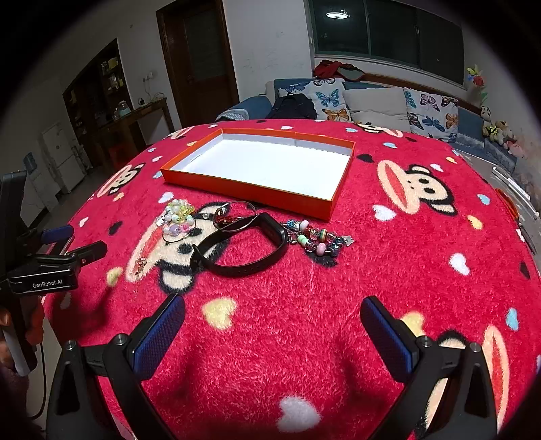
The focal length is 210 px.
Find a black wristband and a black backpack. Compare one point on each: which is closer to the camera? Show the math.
Black wristband: pixel (271, 228), depth ≈ 20.9 cm
Black backpack: pixel (293, 106), depth ≈ 135.7 cm
Depths: 20.9 < 135.7
Answer: black wristband
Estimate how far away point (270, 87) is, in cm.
161.8
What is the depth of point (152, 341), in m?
0.07
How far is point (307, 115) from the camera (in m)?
1.29
